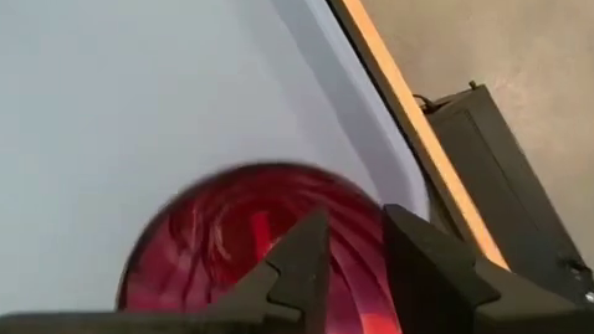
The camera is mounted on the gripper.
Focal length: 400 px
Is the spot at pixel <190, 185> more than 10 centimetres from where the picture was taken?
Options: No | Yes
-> Yes
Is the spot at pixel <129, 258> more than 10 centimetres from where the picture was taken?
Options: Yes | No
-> Yes
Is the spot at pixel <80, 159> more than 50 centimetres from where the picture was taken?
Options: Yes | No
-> No
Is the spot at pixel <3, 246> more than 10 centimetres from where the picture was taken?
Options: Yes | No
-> Yes
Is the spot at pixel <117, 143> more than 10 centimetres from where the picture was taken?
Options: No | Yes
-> Yes
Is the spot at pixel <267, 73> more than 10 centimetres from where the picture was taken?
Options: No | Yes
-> Yes
